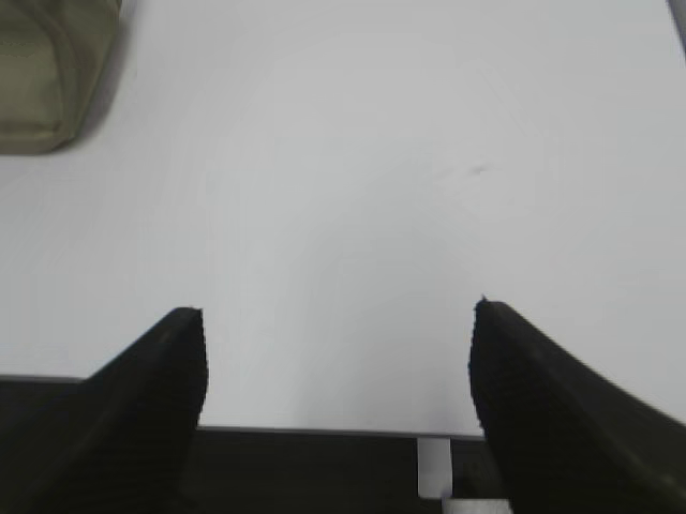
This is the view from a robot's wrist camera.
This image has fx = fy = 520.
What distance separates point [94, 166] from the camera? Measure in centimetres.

39.7 cm.

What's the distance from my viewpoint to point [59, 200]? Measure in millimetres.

384 mm.

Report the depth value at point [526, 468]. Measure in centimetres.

9.3 cm.

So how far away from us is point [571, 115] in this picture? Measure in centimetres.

41.7 cm.

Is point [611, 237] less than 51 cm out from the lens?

Yep.

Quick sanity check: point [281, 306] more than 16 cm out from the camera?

Yep.

